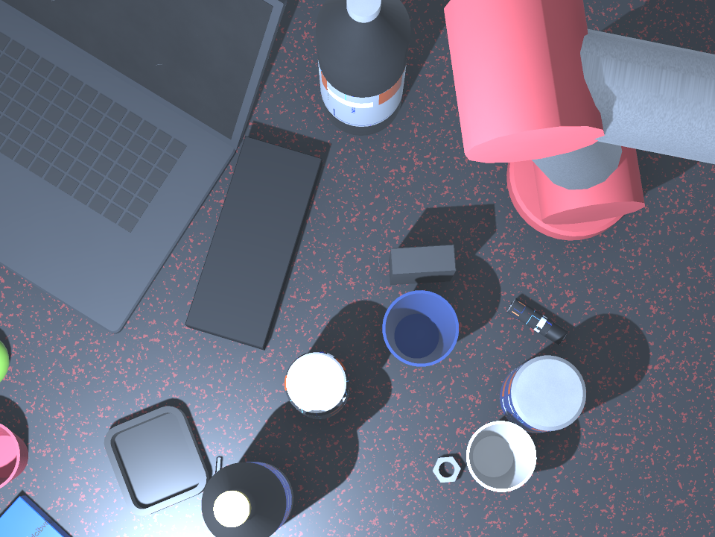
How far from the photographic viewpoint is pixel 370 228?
145.0cm

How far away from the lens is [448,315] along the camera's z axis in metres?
1.364

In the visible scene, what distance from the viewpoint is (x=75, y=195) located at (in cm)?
144.1

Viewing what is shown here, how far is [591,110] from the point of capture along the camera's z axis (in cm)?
97.2

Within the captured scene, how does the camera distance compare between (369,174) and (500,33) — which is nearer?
(500,33)

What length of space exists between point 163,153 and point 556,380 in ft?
1.592

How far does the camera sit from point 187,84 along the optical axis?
1415mm

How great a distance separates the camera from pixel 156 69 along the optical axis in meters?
1.422

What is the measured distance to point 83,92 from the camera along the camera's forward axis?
1456 millimetres

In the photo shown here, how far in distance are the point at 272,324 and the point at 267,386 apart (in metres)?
0.067

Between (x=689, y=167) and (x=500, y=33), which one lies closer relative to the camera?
(x=500, y=33)

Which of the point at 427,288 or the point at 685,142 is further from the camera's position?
the point at 427,288

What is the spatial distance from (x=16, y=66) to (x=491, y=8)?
679 mm

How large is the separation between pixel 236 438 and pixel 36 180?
0.350 m

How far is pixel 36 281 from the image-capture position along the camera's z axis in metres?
1.428

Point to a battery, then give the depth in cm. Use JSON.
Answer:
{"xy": [537, 321], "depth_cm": 141.8}

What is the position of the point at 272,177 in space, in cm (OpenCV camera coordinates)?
(-9.0, -9.7, 142.5)

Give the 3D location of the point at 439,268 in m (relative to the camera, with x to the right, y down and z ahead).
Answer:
(0.083, 0.000, 1.355)
